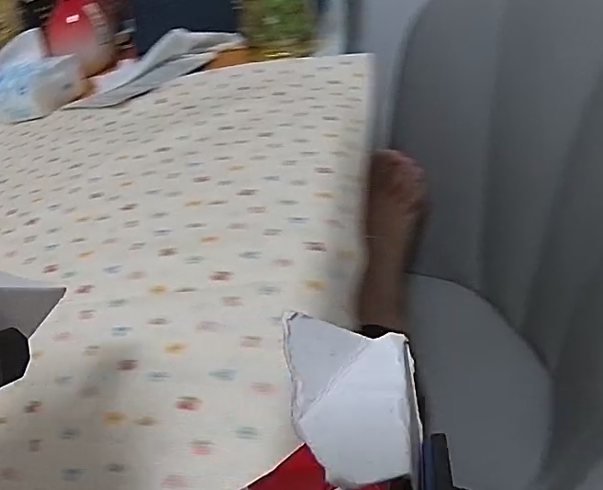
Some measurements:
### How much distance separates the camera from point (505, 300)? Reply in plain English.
Point (505, 300) has a depth from the camera of 25.8 inches.

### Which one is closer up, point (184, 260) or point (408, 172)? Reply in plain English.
Between point (184, 260) and point (408, 172), the one that comes first in depth is point (184, 260).

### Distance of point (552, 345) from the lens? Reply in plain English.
From the lens, point (552, 345) is about 22.0 inches away.

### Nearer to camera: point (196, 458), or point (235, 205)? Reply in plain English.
Of the two, point (196, 458) and point (235, 205), the one nearest the camera is point (196, 458).

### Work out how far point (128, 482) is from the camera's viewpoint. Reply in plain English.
The distance from the camera to point (128, 482) comes out to 8.5 inches.

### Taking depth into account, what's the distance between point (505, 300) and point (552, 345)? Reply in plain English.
A straight line from point (505, 300) to point (552, 345) would be 4.2 inches long.

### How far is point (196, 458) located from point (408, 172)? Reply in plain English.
The direct distance between point (196, 458) and point (408, 172) works out to 19.0 inches.

